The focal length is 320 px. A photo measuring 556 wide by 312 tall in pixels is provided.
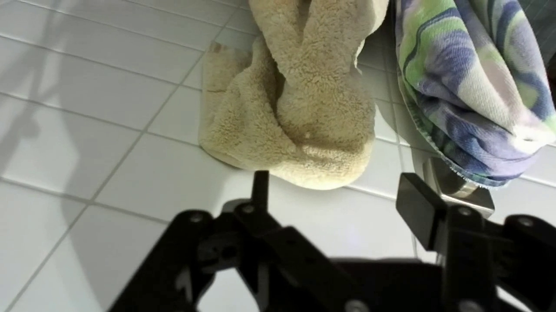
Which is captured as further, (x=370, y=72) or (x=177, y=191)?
(x=370, y=72)

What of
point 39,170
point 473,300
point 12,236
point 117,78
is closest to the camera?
point 473,300

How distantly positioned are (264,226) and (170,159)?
16.1cm

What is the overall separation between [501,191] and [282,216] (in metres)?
0.215

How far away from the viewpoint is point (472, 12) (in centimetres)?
31.8

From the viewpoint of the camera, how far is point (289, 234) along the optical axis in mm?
97

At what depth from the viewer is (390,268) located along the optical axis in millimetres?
93

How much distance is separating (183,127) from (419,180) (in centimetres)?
19.4

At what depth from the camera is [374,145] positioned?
1.012 ft

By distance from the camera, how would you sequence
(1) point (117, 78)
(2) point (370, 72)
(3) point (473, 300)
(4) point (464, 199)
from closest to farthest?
(3) point (473, 300) → (4) point (464, 199) → (1) point (117, 78) → (2) point (370, 72)

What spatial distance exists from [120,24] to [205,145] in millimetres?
222

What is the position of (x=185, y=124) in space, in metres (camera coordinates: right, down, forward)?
(-0.080, -0.027, 0.275)

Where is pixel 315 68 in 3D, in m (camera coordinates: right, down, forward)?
(0.024, -0.057, 0.208)

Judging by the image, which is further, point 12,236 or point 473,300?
point 12,236

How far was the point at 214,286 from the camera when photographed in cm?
19.1

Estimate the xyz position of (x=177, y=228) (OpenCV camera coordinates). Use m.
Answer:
(-0.034, 0.024, 0.106)

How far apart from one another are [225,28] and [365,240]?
31.8cm

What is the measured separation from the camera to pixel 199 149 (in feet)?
0.847

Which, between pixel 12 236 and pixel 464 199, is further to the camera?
pixel 464 199

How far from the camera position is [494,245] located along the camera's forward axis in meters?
0.111

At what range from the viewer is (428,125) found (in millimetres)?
289

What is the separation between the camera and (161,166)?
0.239 meters

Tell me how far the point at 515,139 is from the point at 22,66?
40.3 centimetres
